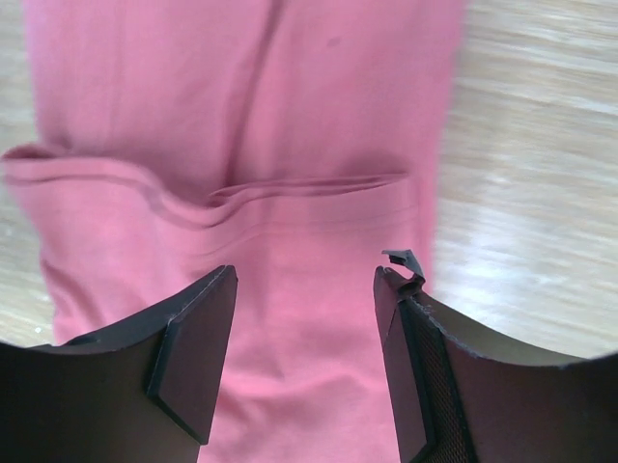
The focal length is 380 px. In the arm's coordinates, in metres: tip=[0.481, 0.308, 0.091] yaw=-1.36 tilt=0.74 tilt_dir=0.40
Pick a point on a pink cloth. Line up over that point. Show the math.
Pink cloth: at (258, 135)
Spot straight below the gripper: (323, 247)
Offset right in the picture ~ -0.038 m
Offset up in the picture ~ 0.061 m
Picture right, in the arm's axes = (cos(yaw), sin(yaw)) = (cos(-1.36), sin(-1.36)) = (0.209, -0.978)
Picture up, in the arm's axes = (-sin(yaw), cos(yaw)) = (0.978, 0.209)
Move = offset right * picture right + offset up * picture up = -0.038 * (0.209, -0.978) + 0.061 * (0.978, 0.209) = (0.052, 0.050) m
Goal = tip + move = (0.481, 0.308) + (0.052, 0.050) = (0.533, 0.358) m
Distance to move = sqrt(0.052**2 + 0.050**2) = 0.072 m
Already lined up (within 0.02 m)? 0.072 >= 0.02, so no
